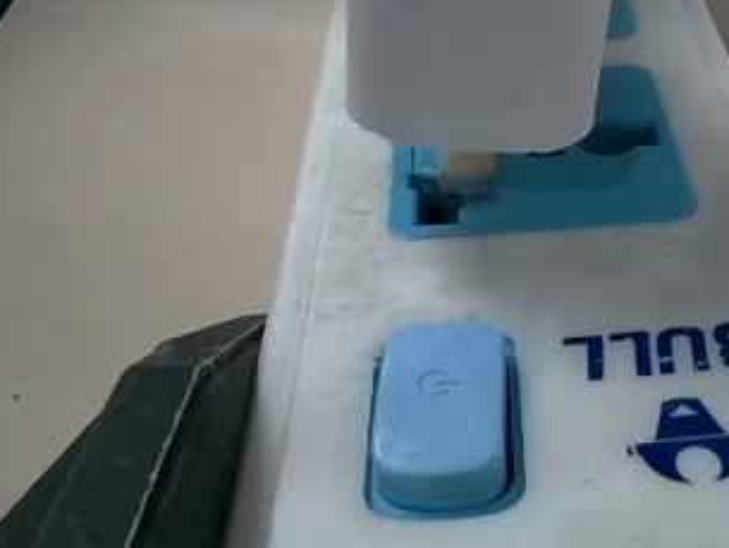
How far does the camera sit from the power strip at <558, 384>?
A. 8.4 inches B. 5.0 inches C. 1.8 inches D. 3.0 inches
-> D
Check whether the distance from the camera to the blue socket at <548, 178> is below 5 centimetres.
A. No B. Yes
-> A
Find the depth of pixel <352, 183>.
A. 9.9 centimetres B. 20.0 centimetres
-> A
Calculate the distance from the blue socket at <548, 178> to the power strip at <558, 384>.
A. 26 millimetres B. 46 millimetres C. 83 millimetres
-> A
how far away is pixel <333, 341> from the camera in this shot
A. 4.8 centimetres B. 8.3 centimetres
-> B
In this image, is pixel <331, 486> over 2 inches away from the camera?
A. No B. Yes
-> B
